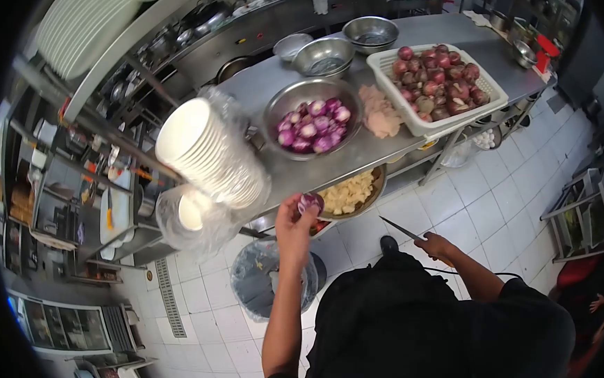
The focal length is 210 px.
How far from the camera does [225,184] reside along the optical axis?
430 mm

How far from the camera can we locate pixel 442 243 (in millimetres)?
457

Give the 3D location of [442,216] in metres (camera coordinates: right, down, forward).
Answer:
(0.953, 0.193, 1.224)

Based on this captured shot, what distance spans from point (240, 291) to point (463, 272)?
87.4 cm

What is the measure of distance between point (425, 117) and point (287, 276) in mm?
473

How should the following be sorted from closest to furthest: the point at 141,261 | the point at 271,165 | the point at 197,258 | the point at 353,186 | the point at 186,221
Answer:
1. the point at 197,258
2. the point at 186,221
3. the point at 271,165
4. the point at 353,186
5. the point at 141,261

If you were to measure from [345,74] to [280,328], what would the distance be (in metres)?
0.788

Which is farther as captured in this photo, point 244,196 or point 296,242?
point 244,196

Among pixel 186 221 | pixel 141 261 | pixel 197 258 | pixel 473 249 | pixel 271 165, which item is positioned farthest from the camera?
pixel 141 261

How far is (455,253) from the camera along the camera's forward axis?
0.414 meters

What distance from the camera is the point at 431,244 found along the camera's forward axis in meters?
0.494

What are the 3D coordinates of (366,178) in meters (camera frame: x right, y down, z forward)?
(0.262, -0.043, 0.847)

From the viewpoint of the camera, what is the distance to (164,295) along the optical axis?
149.6cm

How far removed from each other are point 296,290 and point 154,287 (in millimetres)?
2004

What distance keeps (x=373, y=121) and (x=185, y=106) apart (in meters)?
0.500

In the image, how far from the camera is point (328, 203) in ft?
2.745

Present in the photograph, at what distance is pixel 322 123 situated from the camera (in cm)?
58.6

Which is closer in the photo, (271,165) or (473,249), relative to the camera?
(271,165)

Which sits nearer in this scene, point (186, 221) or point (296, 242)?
point (296, 242)

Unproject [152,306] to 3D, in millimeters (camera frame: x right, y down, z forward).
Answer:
(-1468, 1128, 1450)

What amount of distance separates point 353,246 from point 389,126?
932 mm

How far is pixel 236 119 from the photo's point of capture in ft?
1.265

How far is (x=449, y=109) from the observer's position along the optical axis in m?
0.430
